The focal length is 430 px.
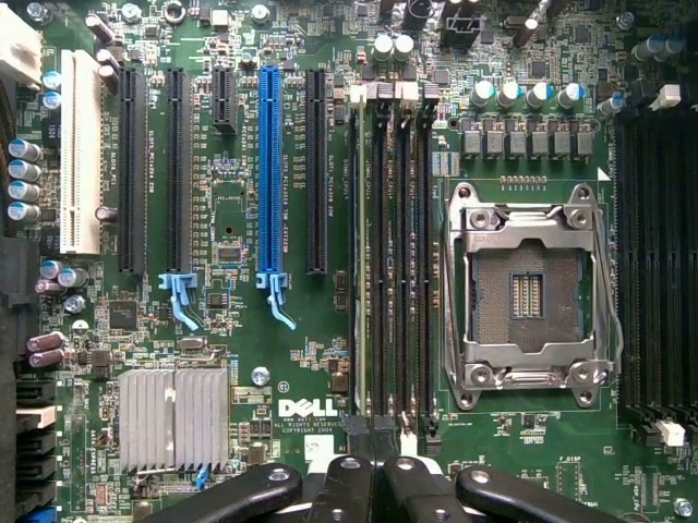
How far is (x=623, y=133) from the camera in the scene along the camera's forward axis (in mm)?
201

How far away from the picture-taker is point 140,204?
7.50 inches

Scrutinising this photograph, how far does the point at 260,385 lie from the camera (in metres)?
0.195

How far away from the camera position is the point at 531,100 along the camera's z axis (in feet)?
0.649

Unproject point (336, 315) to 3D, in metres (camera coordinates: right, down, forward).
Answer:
(-0.005, 0.022, 0.197)

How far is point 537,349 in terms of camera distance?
0.197 meters

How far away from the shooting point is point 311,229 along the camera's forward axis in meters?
0.193

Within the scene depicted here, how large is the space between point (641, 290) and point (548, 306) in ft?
0.151

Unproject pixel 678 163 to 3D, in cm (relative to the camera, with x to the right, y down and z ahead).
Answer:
(15.7, -4.9, 20.2)

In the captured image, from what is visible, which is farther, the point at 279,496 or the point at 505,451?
the point at 505,451

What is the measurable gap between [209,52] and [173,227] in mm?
83

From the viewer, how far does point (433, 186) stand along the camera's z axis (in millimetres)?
200

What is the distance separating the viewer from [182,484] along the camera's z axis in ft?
0.634

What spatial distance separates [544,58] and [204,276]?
0.623 ft

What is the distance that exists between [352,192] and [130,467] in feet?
0.511

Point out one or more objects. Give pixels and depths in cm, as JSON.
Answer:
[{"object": "CPU socket", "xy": [529, 288], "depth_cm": 19.8}, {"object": "motherboard", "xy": [219, 208], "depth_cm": 19.6}, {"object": "ram", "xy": [360, 251], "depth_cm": 19.3}]

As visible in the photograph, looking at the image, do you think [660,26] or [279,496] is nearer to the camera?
[279,496]
